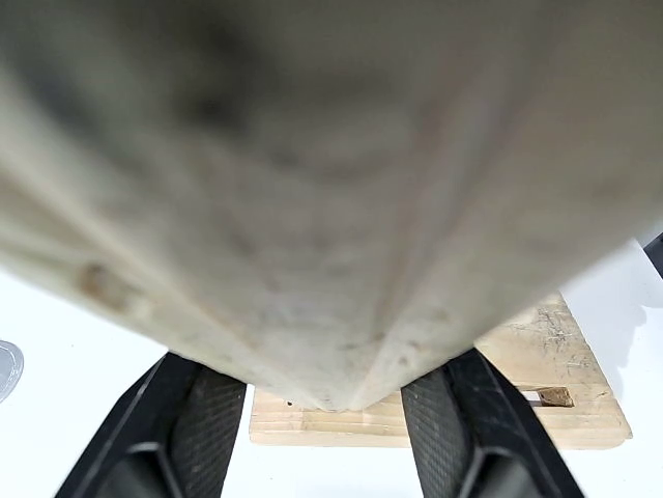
Tell me the distance from the viewpoint to the spot at pixel x=358, y=457. 7.6 inches
Give me the depth of the spot at pixel x=130, y=389. 2.4 inches
Estimate the distance between the camera and the spot at pixel x=459, y=384. 2.4 inches
Give the depth of the spot at pixel x=16, y=371 relative to the camera. 8.0 inches
